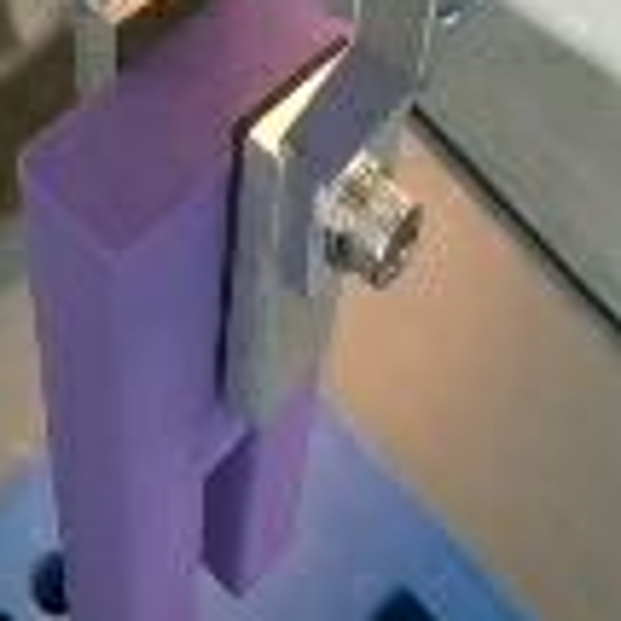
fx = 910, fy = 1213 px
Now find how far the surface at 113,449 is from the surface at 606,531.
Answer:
28.8 cm
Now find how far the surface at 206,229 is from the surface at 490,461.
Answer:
28.3 cm
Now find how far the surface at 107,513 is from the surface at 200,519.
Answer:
2.3 cm
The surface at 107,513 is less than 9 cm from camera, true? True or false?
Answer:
false
